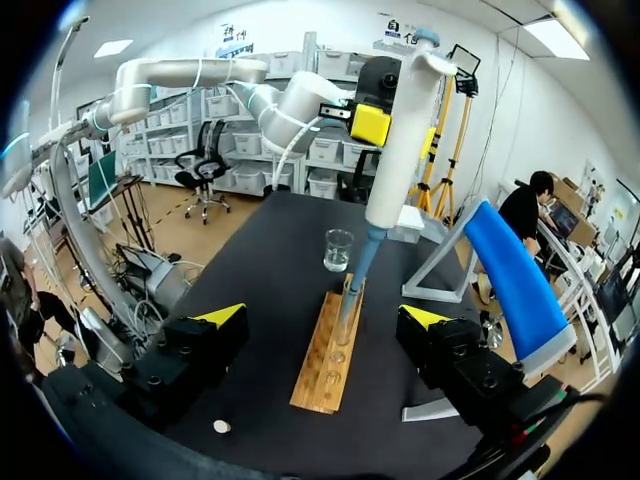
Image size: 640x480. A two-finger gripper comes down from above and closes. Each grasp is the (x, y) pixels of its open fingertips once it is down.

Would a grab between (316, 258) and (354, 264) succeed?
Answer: No

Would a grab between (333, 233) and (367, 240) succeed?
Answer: No

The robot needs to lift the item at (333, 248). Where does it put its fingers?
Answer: [[320, 245], [355, 251]]

